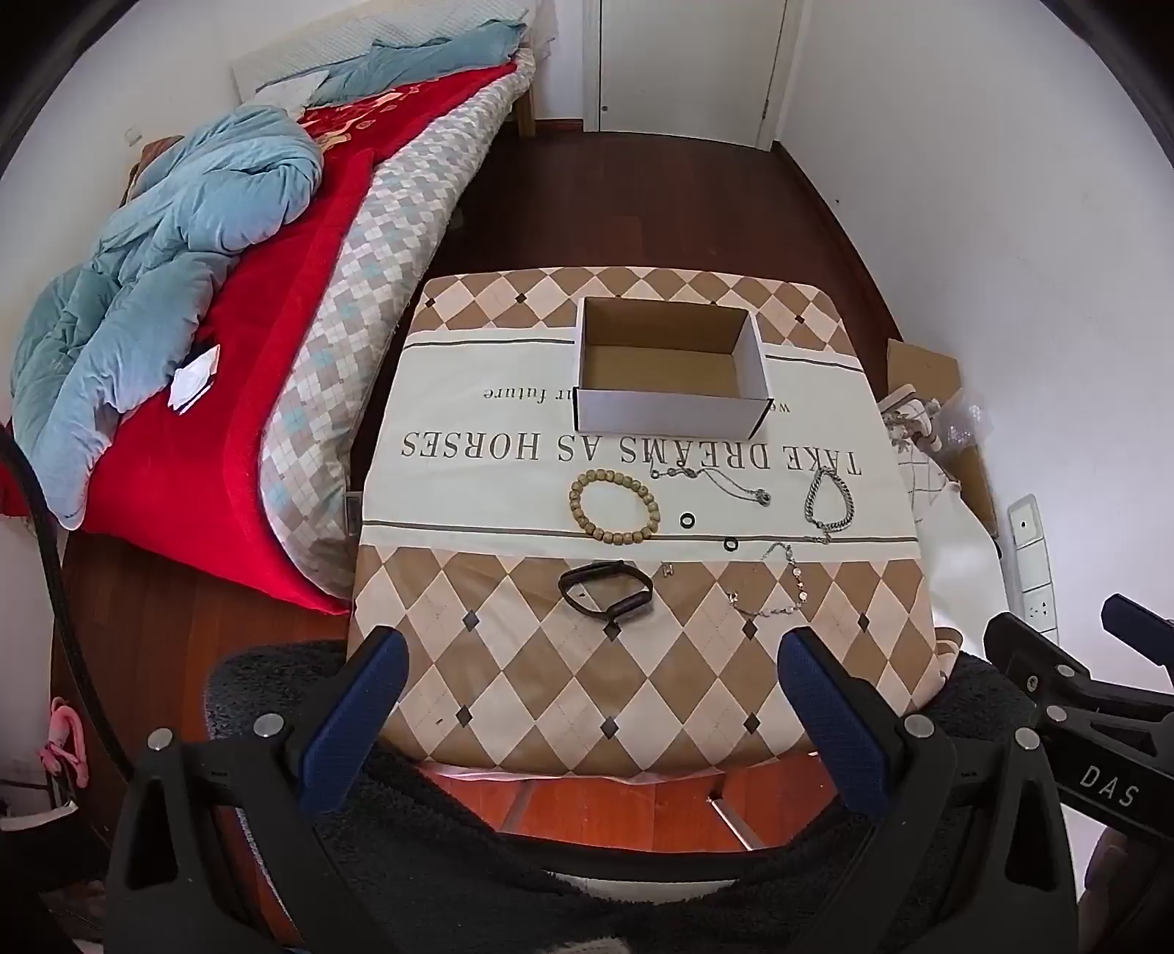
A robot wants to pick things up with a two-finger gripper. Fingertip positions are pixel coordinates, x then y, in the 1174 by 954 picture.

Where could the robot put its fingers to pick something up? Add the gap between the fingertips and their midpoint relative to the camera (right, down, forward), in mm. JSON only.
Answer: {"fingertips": [[556, 574], [655, 607]], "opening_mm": 89, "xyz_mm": [13, 78, 374]}

